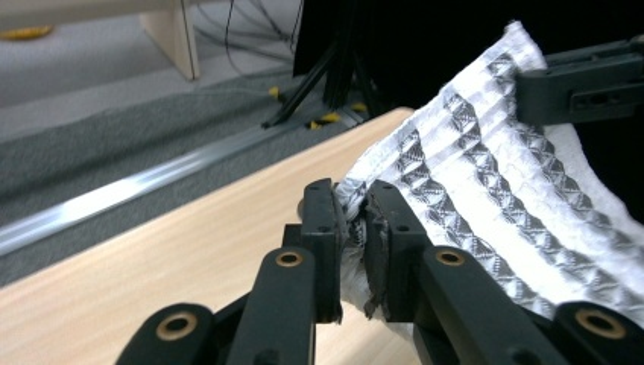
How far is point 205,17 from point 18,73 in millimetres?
910

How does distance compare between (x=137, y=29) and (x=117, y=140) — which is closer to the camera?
(x=117, y=140)

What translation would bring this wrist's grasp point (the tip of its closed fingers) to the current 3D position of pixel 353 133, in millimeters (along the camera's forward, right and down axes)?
(353, 34, -78)

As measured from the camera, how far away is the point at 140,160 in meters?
1.18

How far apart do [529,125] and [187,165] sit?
3.914ft

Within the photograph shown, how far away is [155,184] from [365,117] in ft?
2.99

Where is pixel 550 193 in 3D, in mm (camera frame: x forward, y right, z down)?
(156, 109, 5)

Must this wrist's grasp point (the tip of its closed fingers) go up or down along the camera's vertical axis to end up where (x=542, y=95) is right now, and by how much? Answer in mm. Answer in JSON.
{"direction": "up", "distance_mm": 44}

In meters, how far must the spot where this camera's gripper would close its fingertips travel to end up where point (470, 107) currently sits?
0.07

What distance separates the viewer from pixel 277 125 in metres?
1.39

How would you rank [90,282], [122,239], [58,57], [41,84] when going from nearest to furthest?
[90,282]
[122,239]
[41,84]
[58,57]

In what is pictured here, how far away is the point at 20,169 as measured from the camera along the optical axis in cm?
107.8

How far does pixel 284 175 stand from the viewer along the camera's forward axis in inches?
15.71

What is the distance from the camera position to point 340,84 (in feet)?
4.60

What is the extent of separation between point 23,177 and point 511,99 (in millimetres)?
1395

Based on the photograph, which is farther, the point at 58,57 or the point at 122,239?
the point at 58,57

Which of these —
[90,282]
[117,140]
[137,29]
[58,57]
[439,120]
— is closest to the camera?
[439,120]

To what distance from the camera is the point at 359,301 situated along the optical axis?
0.10 meters

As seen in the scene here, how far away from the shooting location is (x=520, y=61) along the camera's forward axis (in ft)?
0.47

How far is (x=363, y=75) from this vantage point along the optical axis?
1.33m

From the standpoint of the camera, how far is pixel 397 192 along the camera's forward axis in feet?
0.31

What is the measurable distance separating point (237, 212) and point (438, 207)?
0.26 metres

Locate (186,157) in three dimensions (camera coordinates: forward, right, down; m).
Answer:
(1.215, -0.502, -0.094)

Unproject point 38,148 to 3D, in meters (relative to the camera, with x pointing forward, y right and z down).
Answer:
(1.144, -0.992, -0.121)

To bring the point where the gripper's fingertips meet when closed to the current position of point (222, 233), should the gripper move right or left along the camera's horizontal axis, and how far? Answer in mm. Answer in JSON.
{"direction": "left", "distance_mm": 111}

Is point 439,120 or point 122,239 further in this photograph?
point 122,239

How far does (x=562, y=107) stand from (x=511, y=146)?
0.03 metres
